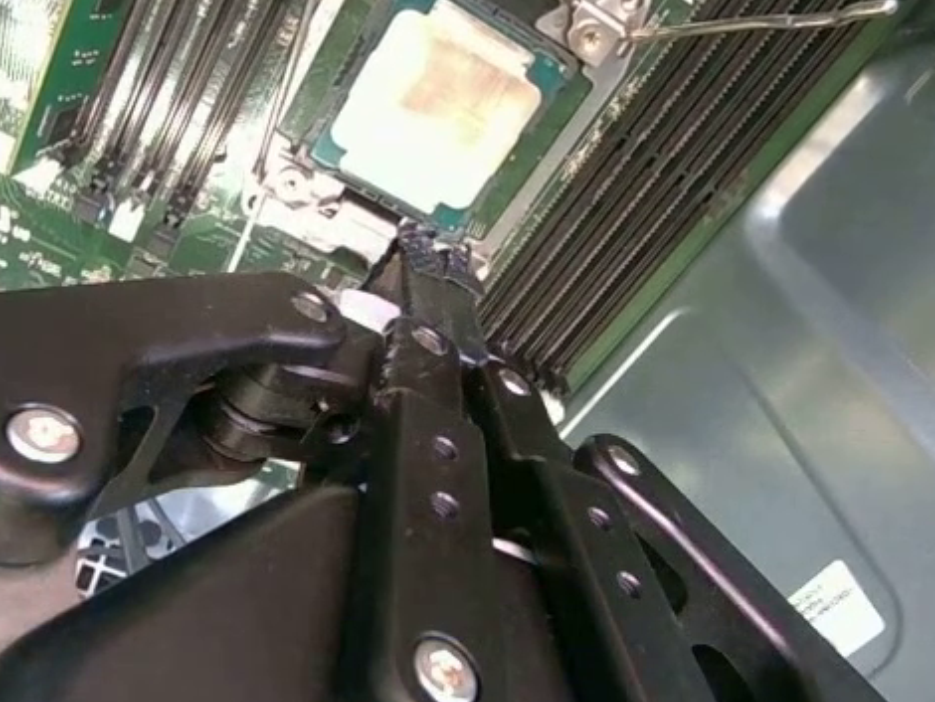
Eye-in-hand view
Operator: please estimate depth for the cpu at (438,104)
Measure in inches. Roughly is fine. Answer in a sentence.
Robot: The cpu at (438,104) sits about 8 inches away.
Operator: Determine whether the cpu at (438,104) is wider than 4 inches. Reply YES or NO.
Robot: NO
